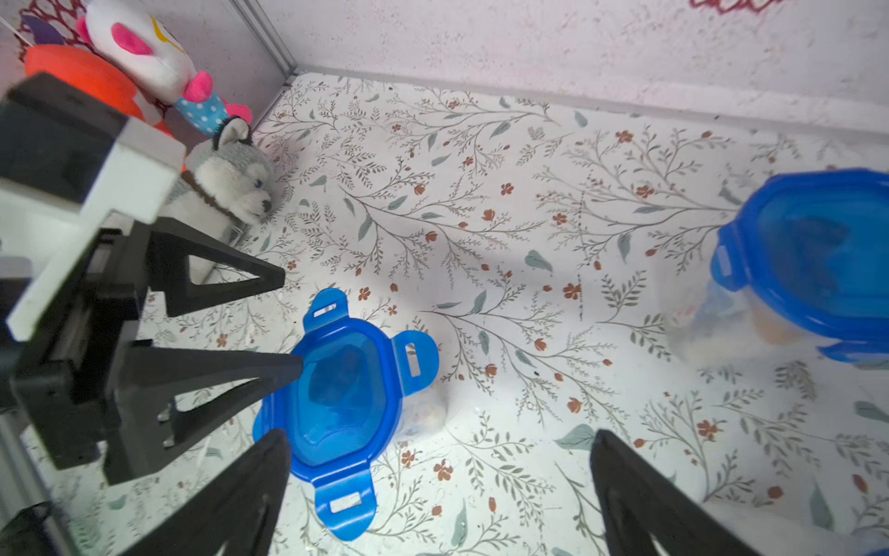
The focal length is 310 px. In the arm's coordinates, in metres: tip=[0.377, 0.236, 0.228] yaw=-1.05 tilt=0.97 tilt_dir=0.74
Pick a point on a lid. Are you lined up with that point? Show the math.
Lid: pixel (804, 244)
Where the gripper would land, going straight down: (512, 445)
Gap right in the image: about 0.175 m
Gap up in the image: about 0.092 m
Image right, in the arm's axes = (cos(yaw), sin(yaw)) = (cos(-1.05), sin(-1.05)) = (0.498, -0.867)
Image up, in the arm's axes = (-sin(yaw), cos(yaw)) = (0.867, 0.498)
Move = gap right * image right + gap up * image up = 0.175 * (0.498, -0.867) + 0.092 * (0.867, 0.498) = (0.167, -0.106) m
New position = tip + move = (0.377, 0.236) + (0.167, -0.106) = (0.544, 0.130) m
Distance to move = sqrt(0.167^2 + (-0.106)^2) = 0.198 m
Lined up (within 0.02 m)? 0.198 >= 0.02, so no
